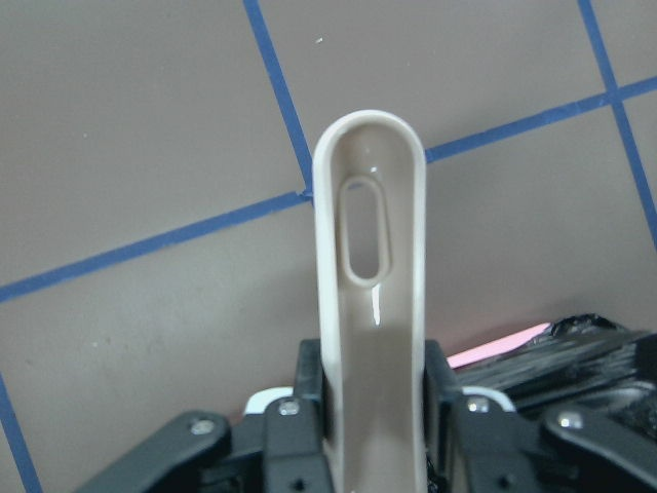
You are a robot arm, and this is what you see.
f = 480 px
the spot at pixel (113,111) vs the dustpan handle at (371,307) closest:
the dustpan handle at (371,307)
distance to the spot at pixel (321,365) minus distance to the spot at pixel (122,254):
-7.3 inches
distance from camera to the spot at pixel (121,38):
12.8 inches
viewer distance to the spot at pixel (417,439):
5.5 inches
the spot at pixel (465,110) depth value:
13.7 inches
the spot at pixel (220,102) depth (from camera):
13.0 inches
